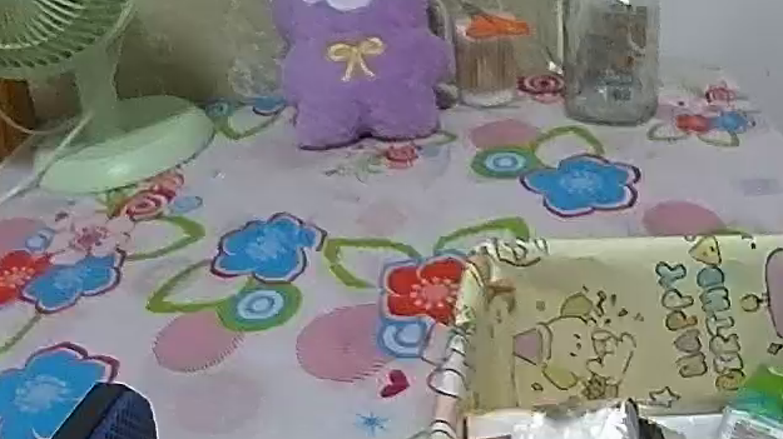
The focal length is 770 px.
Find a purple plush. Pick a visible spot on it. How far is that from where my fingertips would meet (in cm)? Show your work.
Where the fingertips would meet: at (476, 384), depth ~ 12.9 cm
Purple plush: at (361, 64), depth ~ 60.4 cm
Forward = object depth - fingertip depth = 60.4 - 12.9 = 47.5 cm
Right of the fingertips ~ -8.7 cm
Down from the fingertips ~ -12.2 cm
Distance = sqrt(forward**2 + right**2 + down**2) = sqrt(47.5**2 + (-8.7)**2 + (-12.2)**2) = 49.8 cm
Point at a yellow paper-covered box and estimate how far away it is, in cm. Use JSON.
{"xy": [660, 323], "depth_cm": 29.1}
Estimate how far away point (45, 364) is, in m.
0.38
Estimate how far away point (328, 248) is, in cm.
48.5
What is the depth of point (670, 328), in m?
0.29
